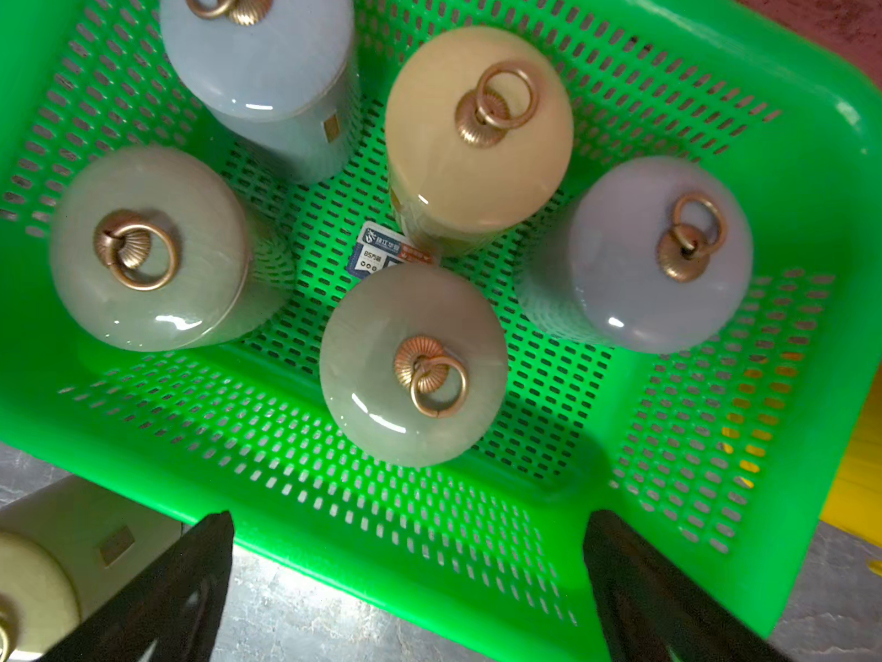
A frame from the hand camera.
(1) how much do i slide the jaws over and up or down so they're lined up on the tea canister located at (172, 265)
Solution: Shift 3.5 in left and 1.7 in up.
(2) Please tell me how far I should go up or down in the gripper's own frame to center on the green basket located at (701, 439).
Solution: It's 1.9 in down in the gripper's frame.
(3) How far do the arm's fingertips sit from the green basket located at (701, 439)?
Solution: I'd put it at 7.1 in.
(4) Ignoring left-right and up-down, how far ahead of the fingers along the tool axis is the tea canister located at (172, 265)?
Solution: Looks like 2.9 in.
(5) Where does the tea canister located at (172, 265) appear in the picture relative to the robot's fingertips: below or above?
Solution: In the picture, the tea canister located at (172, 265) is above the robot's fingertips.
